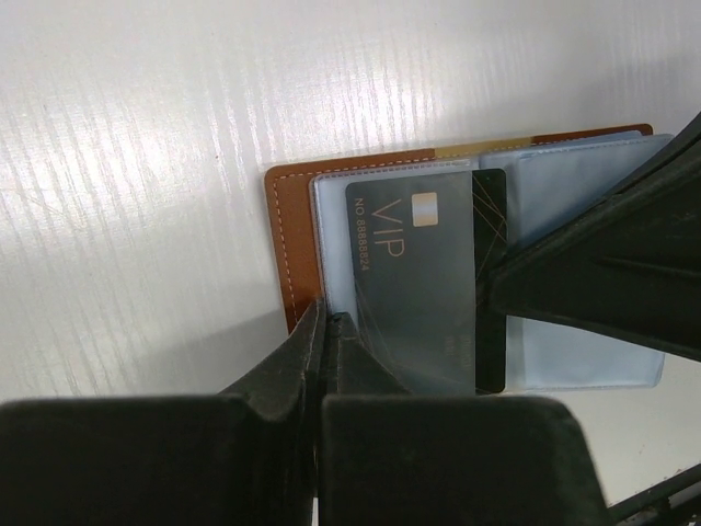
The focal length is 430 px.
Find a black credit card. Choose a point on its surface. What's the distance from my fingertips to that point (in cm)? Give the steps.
Where the fingertips would meet: at (334, 322), depth ≈ 14.9 cm
Black credit card: at (410, 224), depth ≈ 14.7 cm
Forward = object depth - fingertip depth = 14.7 - 14.9 = -0.2 cm
Right of the fingertips ≈ 2.6 cm
Down from the fingertips ≈ -3.4 cm
Straight-line distance = sqrt(forward^2 + right^2 + down^2) = sqrt((-0.2)^2 + 2.6^2 + (-3.4)^2) = 4.3 cm
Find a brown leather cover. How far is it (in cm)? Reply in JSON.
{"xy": [288, 181], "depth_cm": 14.1}
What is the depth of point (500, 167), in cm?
14.8
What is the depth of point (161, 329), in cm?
13.9
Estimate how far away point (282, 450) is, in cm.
4.9
